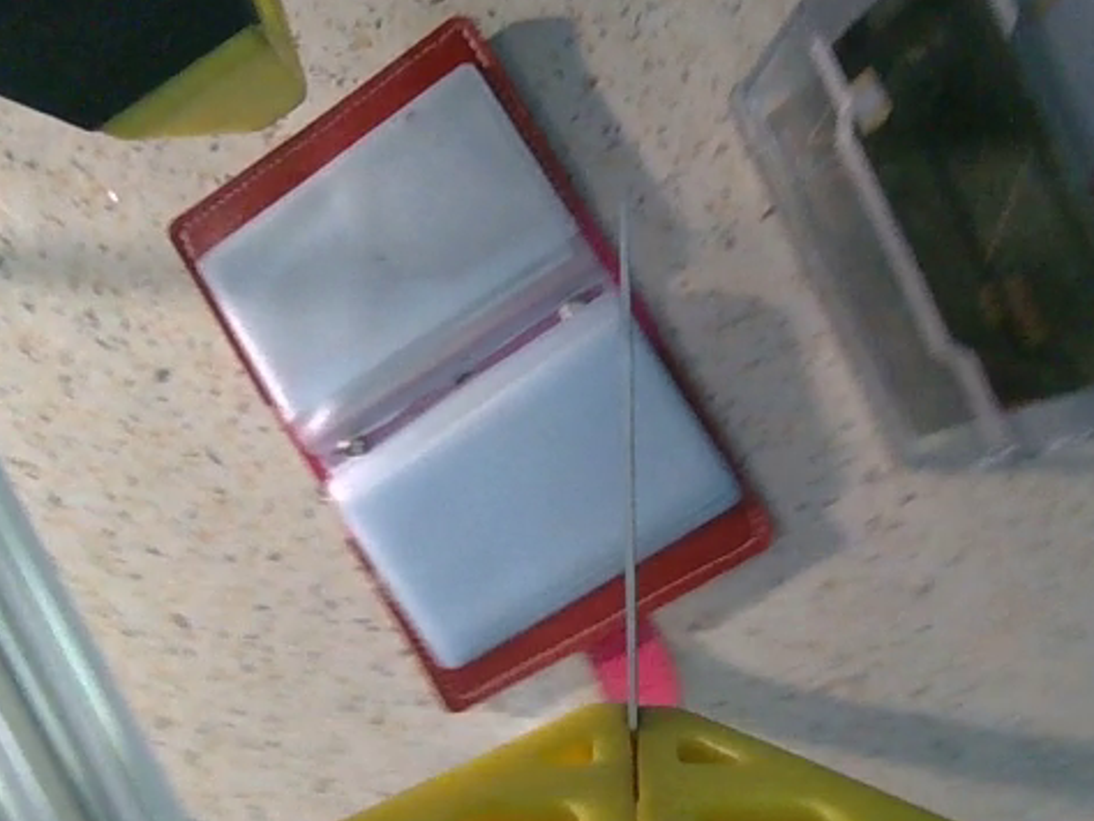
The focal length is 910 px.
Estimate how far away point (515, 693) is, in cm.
25.2
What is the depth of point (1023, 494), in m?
0.22
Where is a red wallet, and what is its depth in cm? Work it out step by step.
Pixel: (402, 270)
Opposite edges: (317, 120), (618, 628)
Size in the image = sqrt((618 - 317)^2 + (628 - 120)^2) = 590 px
Real size: about 15.7 cm
Distance from the camera = focal length * real size / size in the image = 910 * 15.7 / 590 = 24.2 cm
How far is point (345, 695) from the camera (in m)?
0.26
